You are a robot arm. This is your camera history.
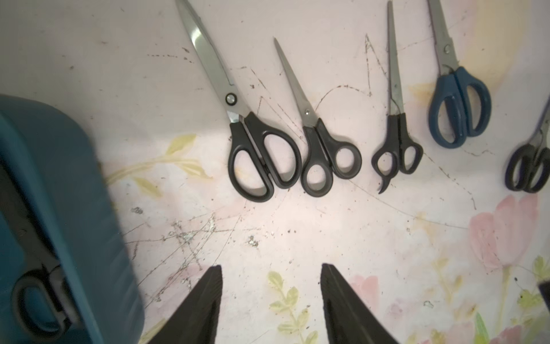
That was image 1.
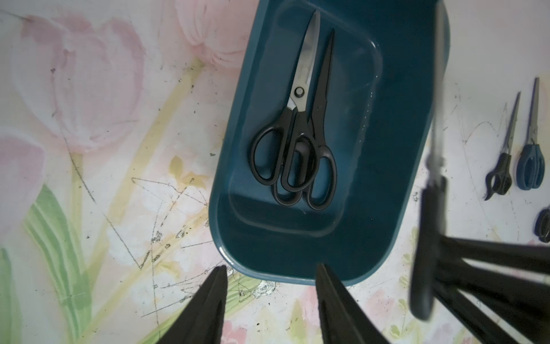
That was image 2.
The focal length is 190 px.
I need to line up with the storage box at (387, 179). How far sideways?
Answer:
117 millimetres to the right.
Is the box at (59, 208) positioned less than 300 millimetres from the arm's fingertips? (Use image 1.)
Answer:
Yep.
